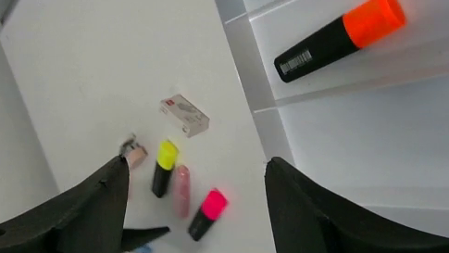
Q: Trimming the image upward from its lower edge, which of the pink stub at <214, 205> or the orange stub at <379, 17> is the last to be trimmed off? Return JSON.
A: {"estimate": "the orange stub"}
Q: In a Ken Burns effect going from the pink stub at <214, 205> to the orange stub at <379, 17>, does the view drift right or left? Return JSON.
A: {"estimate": "right"}
Q: If the gripper were directly over the pink stub at <214, 205> but should be over the orange stub at <379, 17>, which way should it shift to correct the error, left or right? Return JSON.
A: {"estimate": "right"}
